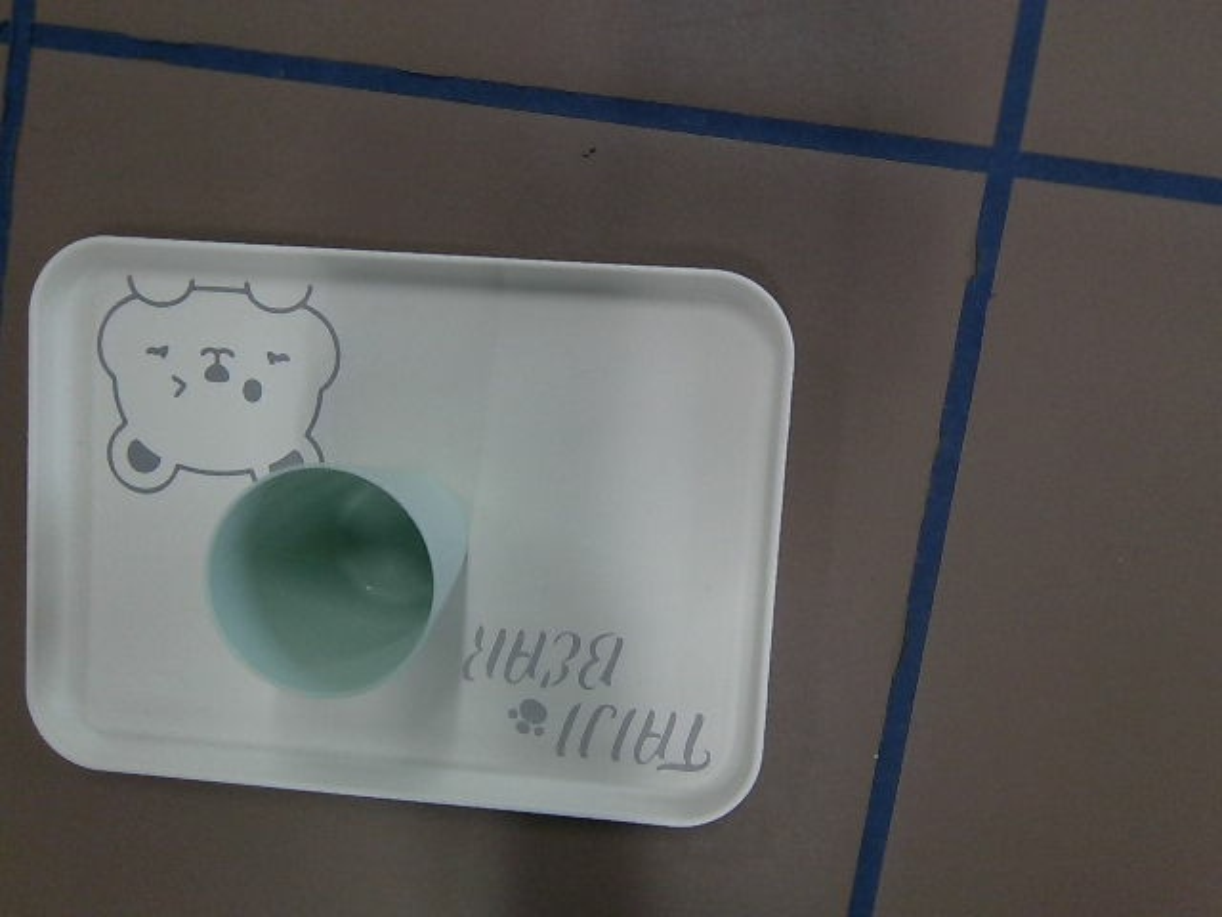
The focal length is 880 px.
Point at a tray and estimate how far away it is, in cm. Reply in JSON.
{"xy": [631, 440], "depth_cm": 35.5}
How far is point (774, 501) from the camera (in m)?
0.350
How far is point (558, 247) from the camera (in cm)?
35.4
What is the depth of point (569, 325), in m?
0.353
